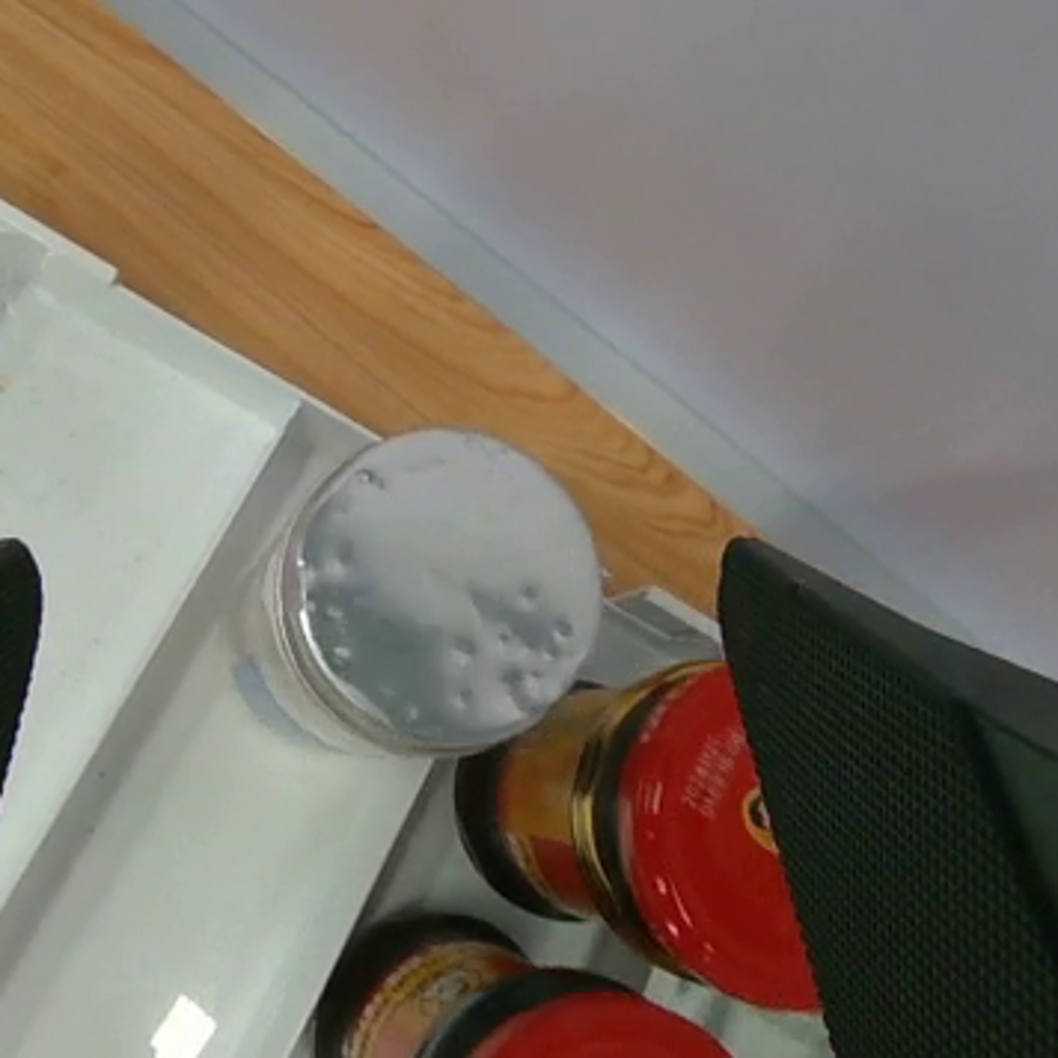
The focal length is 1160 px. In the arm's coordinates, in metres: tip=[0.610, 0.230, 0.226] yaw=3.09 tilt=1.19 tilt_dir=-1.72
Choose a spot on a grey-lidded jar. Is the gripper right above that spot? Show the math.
Grey-lidded jar: pixel (423, 601)
Spot straight below the gripper: (308, 626)
Error right in the picture ≈ 0.020 m
Error up in the picture ≈ 0.005 m
Picture right, in the arm's axes = (cos(yaw), sin(yaw)) = (cos(3.09), sin(3.09)) = (-0.999, 0.052)
Picture up, in the arm's axes = (-sin(yaw), cos(yaw)) = (-0.052, -0.999)
Move = error right × picture right + error up × picture up = 0.020 × (-0.999, 0.052) + 0.005 × (-0.052, -0.999) = (-0.020, -0.004) m
Target = tip + move = (0.610, 0.230) + (-0.020, -0.004) = (0.590, 0.226) m
Length of the move = √((-0.020)² + (-0.004)²) = 0.02040 m
Lined up (within 0.02 m)? 0.02040 ≥ 0.02, so no
